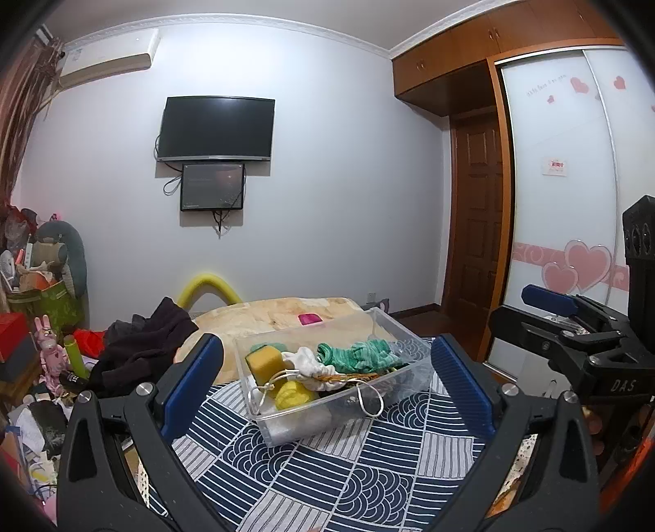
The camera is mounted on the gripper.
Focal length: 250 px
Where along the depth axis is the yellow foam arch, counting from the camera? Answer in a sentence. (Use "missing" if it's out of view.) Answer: Looking through the camera, the yellow foam arch is about 148 centimetres away.
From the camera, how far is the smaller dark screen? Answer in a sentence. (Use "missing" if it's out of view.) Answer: The depth of the smaller dark screen is 132 centimetres.
